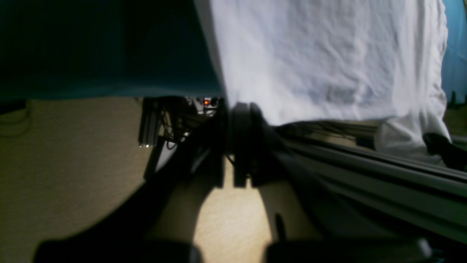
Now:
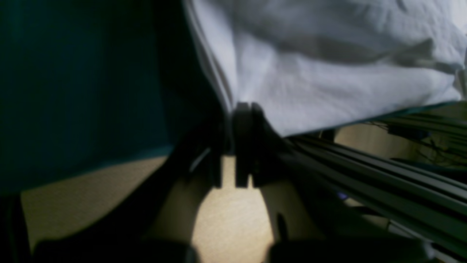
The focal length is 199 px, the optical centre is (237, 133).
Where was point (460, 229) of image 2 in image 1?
[404, 194]
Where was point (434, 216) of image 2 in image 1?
[382, 185]
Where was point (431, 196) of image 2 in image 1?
[379, 168]
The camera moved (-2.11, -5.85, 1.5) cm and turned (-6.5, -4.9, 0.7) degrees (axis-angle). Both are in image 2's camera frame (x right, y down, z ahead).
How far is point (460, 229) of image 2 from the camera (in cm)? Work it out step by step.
Match in image 1: (404, 194)
Lens distortion: too large to triangulate
Depth by eye ≈ 20.5 cm
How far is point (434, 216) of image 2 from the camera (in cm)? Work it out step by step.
Match in image 1: (382, 185)
Lens distortion: small
Without the rotation = (382, 185) rotated by (6.5, 4.9, -0.7) degrees = (407, 162)
Shift in y = 162 - 216 = -54 px
Pixels from centre = 162 - 133 = 29 px
Depth = (focal length · move down - pixels from centre · move ahead) / shift = (199 · (-5.85) - 29 · 1.5) / (-54) = (-1164.15 - 43.5) / (-54) = -1207.65 / (-54) = 22.4 cm
